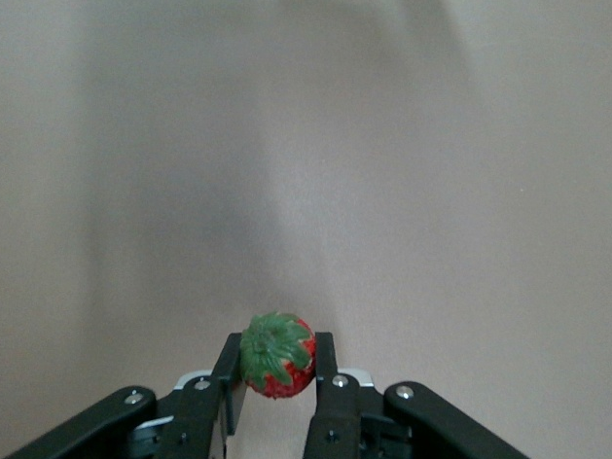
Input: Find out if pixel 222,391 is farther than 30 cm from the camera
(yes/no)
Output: No.
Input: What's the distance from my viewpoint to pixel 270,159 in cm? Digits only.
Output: 23.7
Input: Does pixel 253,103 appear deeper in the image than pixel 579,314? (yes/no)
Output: Yes.
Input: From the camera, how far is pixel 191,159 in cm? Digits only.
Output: 23.3
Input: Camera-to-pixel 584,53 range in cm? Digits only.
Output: 27.6
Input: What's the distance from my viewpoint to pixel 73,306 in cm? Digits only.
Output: 20.2
